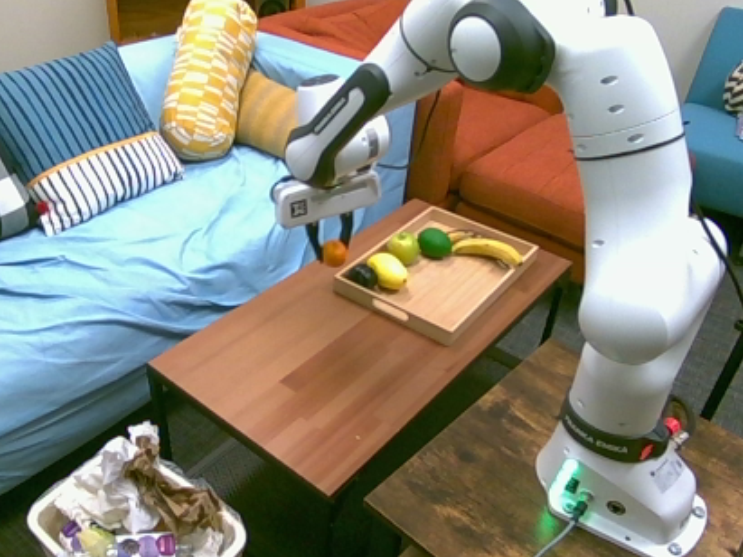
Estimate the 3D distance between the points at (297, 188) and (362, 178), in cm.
12.0
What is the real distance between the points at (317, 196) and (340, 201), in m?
0.05
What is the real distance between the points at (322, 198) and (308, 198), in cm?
2.8
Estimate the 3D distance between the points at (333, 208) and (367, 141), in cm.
20.4
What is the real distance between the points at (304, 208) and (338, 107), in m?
0.29
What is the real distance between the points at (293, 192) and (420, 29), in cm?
41.4
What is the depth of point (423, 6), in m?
0.88
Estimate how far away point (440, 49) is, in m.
0.89
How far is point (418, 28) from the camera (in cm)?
89.0
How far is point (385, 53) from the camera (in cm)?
93.7
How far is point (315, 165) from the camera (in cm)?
106.6
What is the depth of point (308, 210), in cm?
126.7
